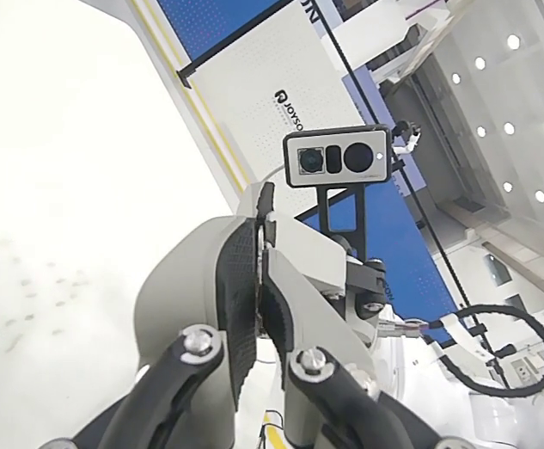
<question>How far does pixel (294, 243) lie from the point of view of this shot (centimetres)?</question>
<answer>15 cm</answer>
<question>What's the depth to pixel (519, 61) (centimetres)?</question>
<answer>545 cm</answer>
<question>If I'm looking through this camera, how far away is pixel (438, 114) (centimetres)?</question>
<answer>681 cm</answer>
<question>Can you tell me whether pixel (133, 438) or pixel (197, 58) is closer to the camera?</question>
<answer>pixel (133, 438)</answer>
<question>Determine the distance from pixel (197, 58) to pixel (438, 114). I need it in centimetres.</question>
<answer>505 cm</answer>
